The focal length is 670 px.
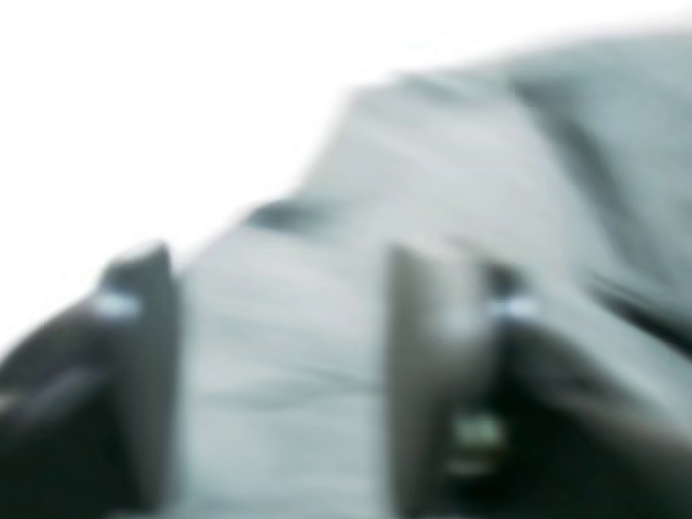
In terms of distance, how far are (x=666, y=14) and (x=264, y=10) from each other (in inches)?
6.51

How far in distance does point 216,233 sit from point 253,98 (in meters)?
0.06

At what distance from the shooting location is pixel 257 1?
27.7cm

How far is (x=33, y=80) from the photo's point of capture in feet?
0.82

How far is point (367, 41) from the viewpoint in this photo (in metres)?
0.28

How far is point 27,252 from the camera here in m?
0.22

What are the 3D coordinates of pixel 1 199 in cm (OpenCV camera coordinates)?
(-12.2, -2.1, 23.0)

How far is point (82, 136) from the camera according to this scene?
0.24 meters

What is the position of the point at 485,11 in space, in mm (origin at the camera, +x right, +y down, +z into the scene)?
(55, -99, 285)

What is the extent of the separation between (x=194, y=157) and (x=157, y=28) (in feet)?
0.19

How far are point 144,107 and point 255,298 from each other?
0.298 ft

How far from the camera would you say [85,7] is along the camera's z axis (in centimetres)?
26.3

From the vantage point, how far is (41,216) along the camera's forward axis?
23.0 cm

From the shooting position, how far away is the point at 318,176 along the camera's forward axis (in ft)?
0.79

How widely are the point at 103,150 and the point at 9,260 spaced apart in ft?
0.17

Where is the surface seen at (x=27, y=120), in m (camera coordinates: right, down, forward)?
(-0.118, -0.051, 0.243)

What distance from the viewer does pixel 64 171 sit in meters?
0.24
